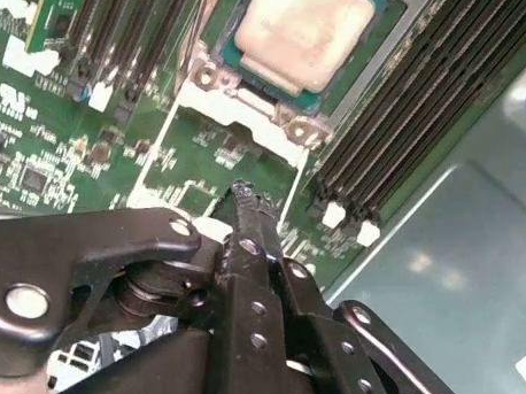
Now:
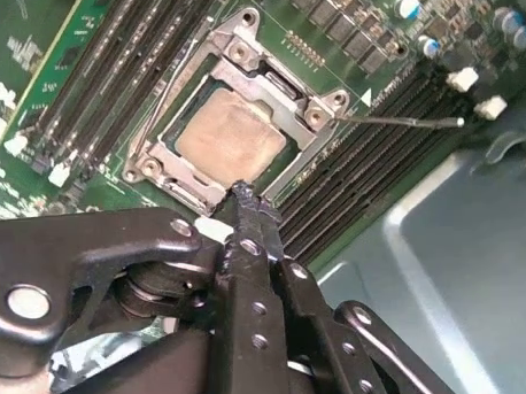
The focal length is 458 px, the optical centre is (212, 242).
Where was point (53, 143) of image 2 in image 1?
[88, 61]
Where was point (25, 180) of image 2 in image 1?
[62, 118]
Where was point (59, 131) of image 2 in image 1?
[93, 45]
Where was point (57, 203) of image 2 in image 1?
[102, 143]
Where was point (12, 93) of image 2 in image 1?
[33, 6]
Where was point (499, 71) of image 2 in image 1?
out of view
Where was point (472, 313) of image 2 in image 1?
out of view
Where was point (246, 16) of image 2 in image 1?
out of view
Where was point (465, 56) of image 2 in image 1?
out of view
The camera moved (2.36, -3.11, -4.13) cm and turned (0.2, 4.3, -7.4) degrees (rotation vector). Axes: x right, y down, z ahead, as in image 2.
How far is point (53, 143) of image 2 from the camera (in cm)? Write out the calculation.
In image 1: (88, 61)
Lens distortion: small
Without the rotation = (88, 61) rotated by (-0.2, -4.3, 7.4) degrees = (76, 42)
Shift in y = 42 - 143 = -101 px
Pixels from centre = 42 - 242 = -200 px
Depth = (focal length * move down - pixels from centre * move ahead) / shift = (458 * (-3.11) - (-200) * (-4.13)) / (-101) = (-1424.38 - 826) / (-101) = -2250.38 / (-101) = 22.3 cm
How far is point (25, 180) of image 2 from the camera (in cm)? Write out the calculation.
In image 1: (62, 118)
Lens distortion: small
Without the rotation = (62, 118) rotated by (-0.2, -4.3, 7.4) degrees = (41, 95)
Shift in y = 95 - 180 = -85 px
Pixels from centre = 95 - 242 = -147 px
Depth = (focal length * move down - pixels from centre * move ahead) / shift = (458 * (-3.11) - (-147) * (-4.13)) / (-85) = (-1424.38 - 607.11) / (-85) = -2031.49 / (-85) = 23.9 cm
